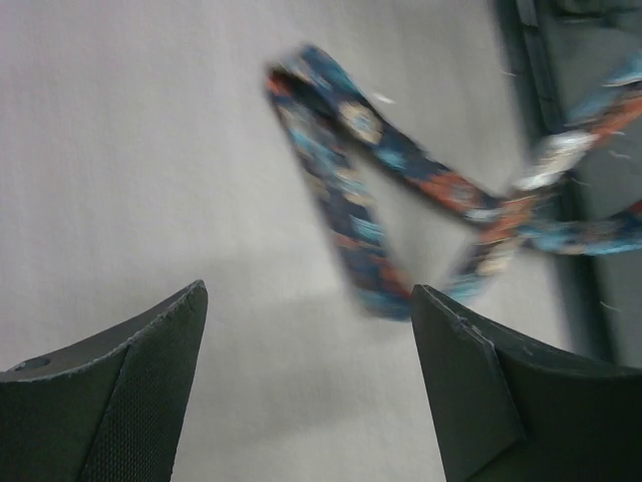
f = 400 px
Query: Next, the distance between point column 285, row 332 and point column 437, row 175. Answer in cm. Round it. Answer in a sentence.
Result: Point column 285, row 332 and point column 437, row 175 are 14 centimeters apart.
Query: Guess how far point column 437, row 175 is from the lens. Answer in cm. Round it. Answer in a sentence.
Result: The z-distance from the camera to point column 437, row 175 is 26 centimeters.
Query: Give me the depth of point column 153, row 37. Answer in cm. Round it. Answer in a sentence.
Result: In camera coordinates, point column 153, row 37 has a depth of 26 centimeters.
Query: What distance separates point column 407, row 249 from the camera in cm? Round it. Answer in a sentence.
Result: Looking through the camera, point column 407, row 249 is about 26 centimeters away.
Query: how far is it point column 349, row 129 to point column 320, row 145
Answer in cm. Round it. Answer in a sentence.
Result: The actual distance between point column 349, row 129 and point column 320, row 145 is close to 2 centimeters.
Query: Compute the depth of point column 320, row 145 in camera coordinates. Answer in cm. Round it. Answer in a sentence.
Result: The estimated depth of point column 320, row 145 from the camera is 26 centimeters.
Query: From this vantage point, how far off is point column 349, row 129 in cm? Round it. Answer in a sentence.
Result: The estimated depth of point column 349, row 129 from the camera is 26 centimeters.
